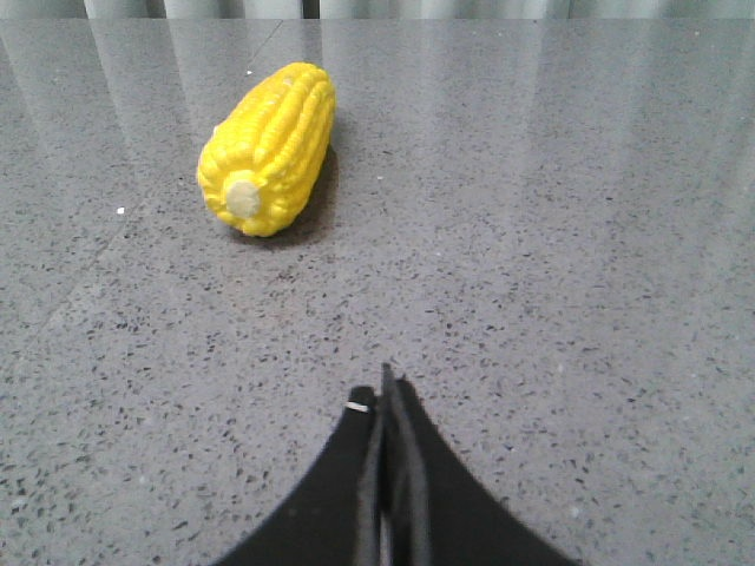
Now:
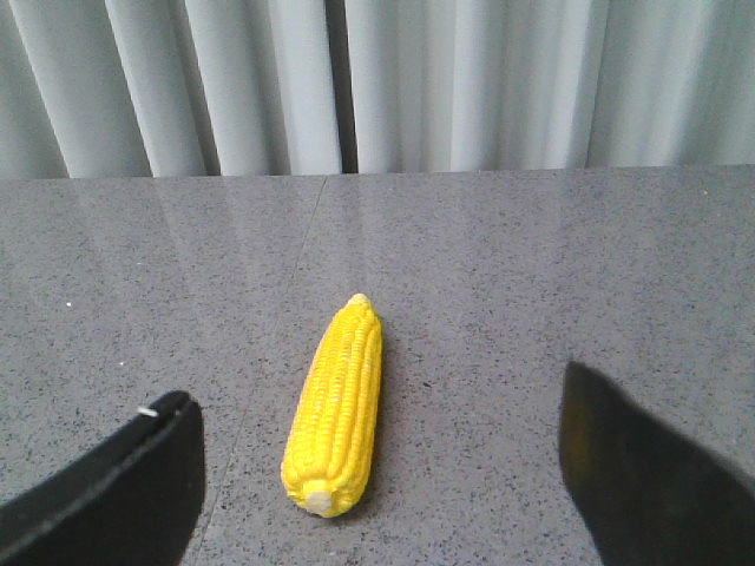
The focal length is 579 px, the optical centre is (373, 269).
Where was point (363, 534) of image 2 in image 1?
[302, 256]
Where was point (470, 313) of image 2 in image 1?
[440, 105]
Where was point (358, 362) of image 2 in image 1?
[302, 89]
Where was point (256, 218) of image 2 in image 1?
[199, 44]
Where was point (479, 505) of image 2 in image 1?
[445, 234]
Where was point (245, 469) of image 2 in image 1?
[159, 209]
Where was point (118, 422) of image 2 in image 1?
[5, 173]
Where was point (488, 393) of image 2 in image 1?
[459, 157]
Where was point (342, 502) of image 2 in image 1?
[274, 209]
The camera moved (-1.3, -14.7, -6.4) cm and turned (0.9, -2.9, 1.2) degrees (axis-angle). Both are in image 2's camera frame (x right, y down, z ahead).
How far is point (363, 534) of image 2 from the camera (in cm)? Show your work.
In image 1: (302, 256)
Lens distortion: small
Corrected for the turn = (302, 256) rotated by (-0.9, 2.9, -1.2) degrees = (331, 266)
Parallax in y = 266 - 534 = -268 px
Pixels from centre = 266 - 269 = -3 px
Depth = (focal length × move down - pixels from centre × move ahead) / parallax = (579 × (-14.7) - (-3) × (-6.4)) / (-268) = (-8511.3 - 19.2) / (-268) = -8530.5 / (-268) = 31.8 cm
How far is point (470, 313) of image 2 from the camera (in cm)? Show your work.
In image 1: (440, 105)
Lens distortion: small
Corrected for the turn = (440, 105) rotated by (-0.9, 2.9, -1.2) degrees = (466, 112)
Parallax in y = 112 - 313 = -201 px
Pixels from centre = 112 - 269 = -157 px
Depth = (focal length × move down - pixels from centre × move ahead) / parallax = (579 × (-14.7) - (-157) × (-6.4)) / (-201) = (-8511.3 - 1004.8) / (-201) = -9516.1 / (-201) = 47.3 cm
